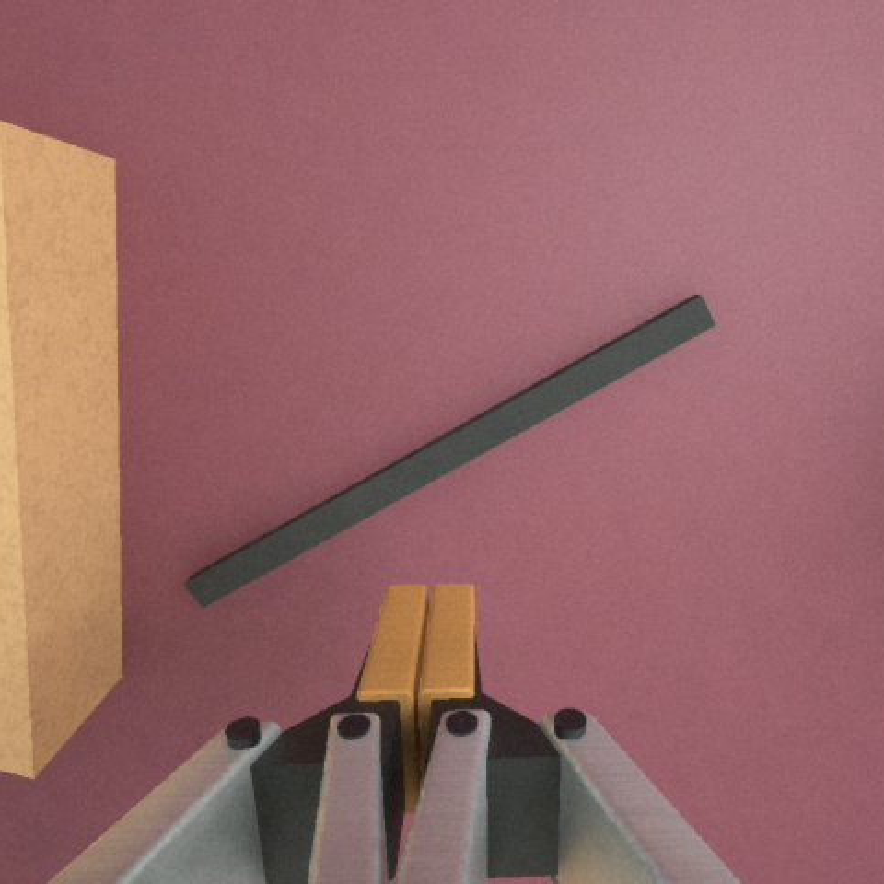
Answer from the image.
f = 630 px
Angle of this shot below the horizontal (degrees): 75
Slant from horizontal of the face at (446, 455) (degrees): 0
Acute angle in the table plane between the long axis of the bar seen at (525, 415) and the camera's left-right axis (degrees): 30
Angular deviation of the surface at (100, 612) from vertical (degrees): 0
